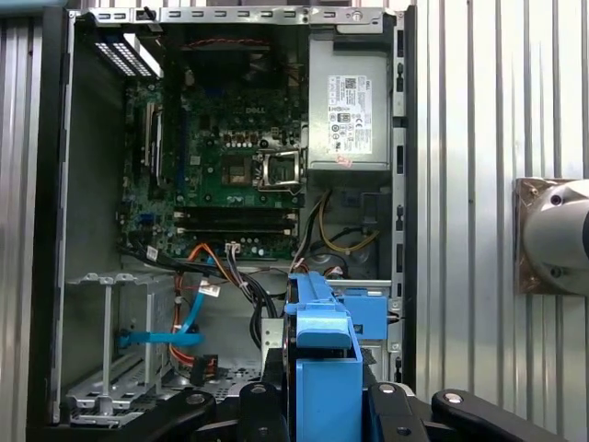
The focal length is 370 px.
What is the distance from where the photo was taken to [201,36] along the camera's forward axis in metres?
0.362

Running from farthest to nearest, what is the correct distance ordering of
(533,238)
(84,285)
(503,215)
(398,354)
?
(503,215), (533,238), (84,285), (398,354)

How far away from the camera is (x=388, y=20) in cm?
34.5

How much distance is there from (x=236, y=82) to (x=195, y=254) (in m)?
0.216

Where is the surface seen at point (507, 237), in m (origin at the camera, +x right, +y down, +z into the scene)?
(0.299, 0.017, 0.503)

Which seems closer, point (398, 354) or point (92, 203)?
point (398, 354)

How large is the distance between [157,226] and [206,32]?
25.5 cm

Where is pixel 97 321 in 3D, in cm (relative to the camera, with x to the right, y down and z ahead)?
(-23.7, 11.7, 43.9)

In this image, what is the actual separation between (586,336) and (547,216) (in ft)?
0.612

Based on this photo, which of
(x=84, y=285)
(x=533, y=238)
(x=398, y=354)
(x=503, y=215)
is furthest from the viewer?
(x=503, y=215)

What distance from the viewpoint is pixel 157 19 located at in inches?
13.64

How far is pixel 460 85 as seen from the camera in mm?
514

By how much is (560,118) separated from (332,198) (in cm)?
34.3

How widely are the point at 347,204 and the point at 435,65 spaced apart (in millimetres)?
238

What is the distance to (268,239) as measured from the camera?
1.594 feet

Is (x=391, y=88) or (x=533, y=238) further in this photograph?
(x=533, y=238)

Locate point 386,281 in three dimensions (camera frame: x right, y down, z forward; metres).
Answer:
(0.087, 0.052, 0.337)

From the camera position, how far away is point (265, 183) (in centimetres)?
48.6

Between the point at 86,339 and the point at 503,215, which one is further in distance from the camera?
the point at 503,215

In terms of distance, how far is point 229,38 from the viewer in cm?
36.1

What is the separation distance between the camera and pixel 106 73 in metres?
0.455

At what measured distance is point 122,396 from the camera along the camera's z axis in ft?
1.172

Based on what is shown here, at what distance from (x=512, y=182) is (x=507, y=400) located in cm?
30.0
